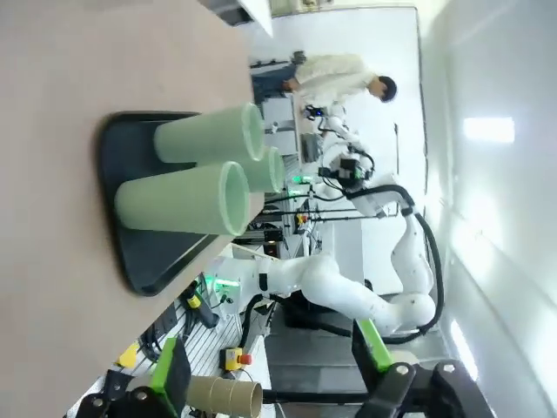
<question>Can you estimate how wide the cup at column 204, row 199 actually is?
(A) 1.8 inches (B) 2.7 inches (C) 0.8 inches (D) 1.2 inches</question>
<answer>(B)</answer>
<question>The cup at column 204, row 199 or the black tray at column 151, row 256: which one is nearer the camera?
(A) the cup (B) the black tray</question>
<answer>(A)</answer>
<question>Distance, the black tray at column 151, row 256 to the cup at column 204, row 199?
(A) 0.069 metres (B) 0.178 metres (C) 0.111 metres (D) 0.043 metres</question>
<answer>(B)</answer>
